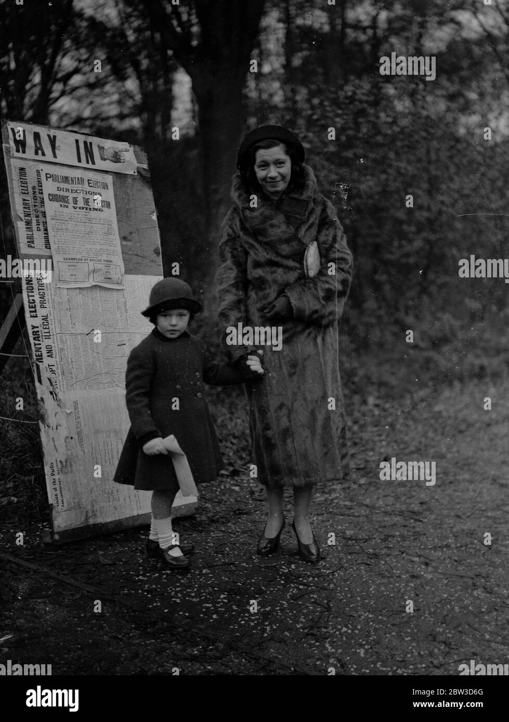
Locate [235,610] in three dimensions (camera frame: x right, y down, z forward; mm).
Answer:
(-73, 976, 2725)

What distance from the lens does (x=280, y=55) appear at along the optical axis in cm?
395

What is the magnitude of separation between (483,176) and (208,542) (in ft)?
9.57

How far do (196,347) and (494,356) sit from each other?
268cm

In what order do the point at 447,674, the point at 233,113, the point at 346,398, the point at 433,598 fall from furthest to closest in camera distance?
the point at 346,398
the point at 233,113
the point at 433,598
the point at 447,674

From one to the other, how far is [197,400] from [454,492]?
1955 mm

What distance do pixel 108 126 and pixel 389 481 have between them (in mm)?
2760

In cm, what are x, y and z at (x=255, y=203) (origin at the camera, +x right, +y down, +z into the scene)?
(0, -71, 313)

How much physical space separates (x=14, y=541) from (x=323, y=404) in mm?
1679

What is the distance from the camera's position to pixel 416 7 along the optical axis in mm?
3986

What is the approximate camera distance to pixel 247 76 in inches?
153

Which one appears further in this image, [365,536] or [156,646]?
[365,536]

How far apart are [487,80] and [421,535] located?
2738mm

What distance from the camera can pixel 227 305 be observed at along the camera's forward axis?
124 inches

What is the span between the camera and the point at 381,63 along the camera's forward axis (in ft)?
13.6

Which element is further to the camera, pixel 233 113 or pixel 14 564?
pixel 233 113

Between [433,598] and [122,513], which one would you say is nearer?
[433,598]

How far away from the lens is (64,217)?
3477mm

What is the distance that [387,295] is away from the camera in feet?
16.4

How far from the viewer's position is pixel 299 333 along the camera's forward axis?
3.13 meters

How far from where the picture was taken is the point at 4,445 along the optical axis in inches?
159

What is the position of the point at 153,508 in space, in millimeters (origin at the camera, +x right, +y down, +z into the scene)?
(-461, 676, 3182)

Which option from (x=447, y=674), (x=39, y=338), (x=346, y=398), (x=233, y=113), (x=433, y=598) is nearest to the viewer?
(x=447, y=674)
